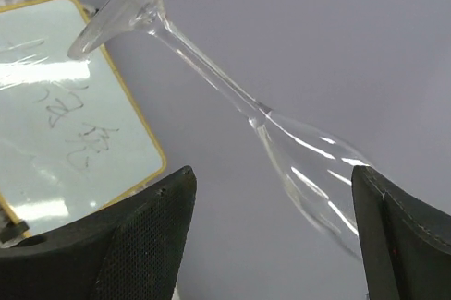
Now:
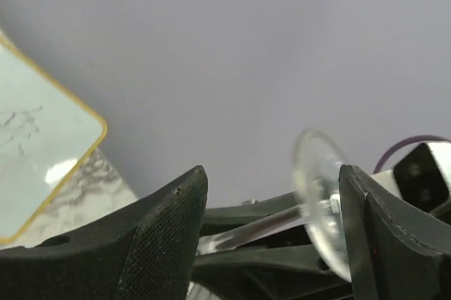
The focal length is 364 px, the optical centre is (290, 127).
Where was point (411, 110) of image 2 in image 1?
out of view
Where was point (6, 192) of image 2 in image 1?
[59, 196]
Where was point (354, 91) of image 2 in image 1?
hidden
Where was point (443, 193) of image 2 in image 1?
moved
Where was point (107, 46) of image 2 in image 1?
[189, 95]
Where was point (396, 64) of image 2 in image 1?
out of view
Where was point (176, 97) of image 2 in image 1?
[234, 156]
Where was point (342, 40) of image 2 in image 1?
[410, 143]
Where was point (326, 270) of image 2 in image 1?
moved
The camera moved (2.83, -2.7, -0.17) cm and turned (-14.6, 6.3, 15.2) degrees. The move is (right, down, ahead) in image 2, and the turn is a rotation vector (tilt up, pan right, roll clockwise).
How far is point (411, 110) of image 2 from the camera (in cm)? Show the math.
In image 1: out of view, so can't triangulate
Depth by eye ~ 65.5 cm
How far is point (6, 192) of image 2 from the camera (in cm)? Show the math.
In image 1: (59, 196)
Lens distortion: too large to triangulate
Depth by eye ~ 47.6 cm
